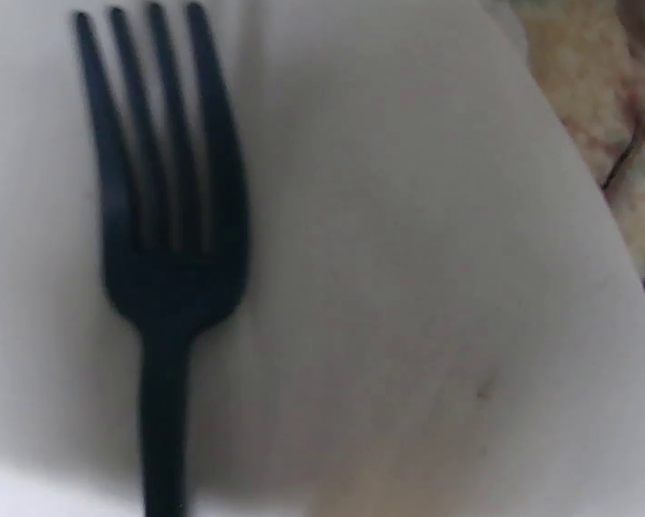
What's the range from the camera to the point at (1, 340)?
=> 3.8 in
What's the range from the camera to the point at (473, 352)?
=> 3.6 in
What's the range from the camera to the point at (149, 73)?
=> 3.2 in
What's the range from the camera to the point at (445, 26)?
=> 3.2 in
